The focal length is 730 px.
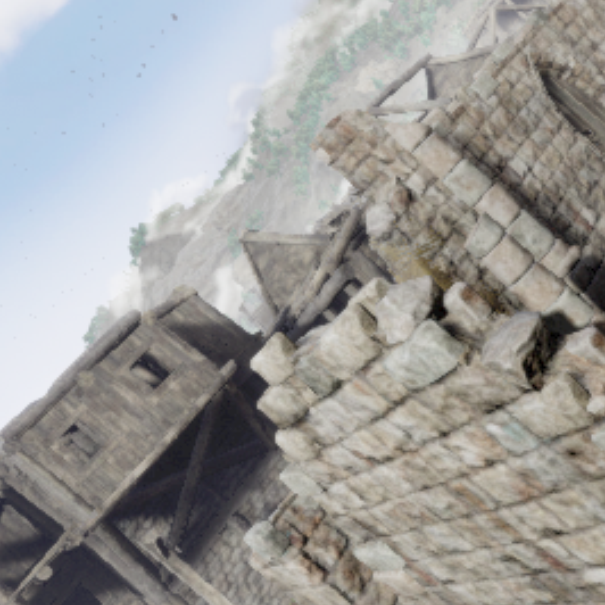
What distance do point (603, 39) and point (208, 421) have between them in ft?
48.2

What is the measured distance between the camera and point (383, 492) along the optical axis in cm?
729

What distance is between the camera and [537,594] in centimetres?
684

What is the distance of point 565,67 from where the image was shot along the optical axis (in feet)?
47.7

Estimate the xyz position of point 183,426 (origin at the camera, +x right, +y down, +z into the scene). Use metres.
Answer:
(-2.95, 3.17, 21.08)

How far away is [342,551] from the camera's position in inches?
363

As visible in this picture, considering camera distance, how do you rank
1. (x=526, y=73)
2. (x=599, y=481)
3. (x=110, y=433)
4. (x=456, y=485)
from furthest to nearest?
(x=110, y=433), (x=526, y=73), (x=456, y=485), (x=599, y=481)

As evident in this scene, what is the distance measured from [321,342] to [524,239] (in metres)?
6.74

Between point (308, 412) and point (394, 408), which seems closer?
point (394, 408)

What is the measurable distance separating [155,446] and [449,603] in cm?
1357

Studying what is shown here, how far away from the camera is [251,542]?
30.3 ft

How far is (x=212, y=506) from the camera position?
899 inches

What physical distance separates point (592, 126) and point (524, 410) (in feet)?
37.7

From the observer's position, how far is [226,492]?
75.7 feet

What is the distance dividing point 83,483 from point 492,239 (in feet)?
48.0

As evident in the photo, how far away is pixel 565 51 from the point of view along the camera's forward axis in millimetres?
14681

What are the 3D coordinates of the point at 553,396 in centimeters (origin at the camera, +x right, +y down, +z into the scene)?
(163, 61, 459)

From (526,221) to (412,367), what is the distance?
7094 millimetres

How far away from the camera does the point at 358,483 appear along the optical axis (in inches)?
295

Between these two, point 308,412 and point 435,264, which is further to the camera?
point 435,264

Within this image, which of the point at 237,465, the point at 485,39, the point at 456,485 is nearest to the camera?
the point at 456,485

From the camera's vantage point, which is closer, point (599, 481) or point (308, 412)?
point (599, 481)

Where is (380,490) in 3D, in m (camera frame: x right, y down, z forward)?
(0.81, 1.78, 7.29)
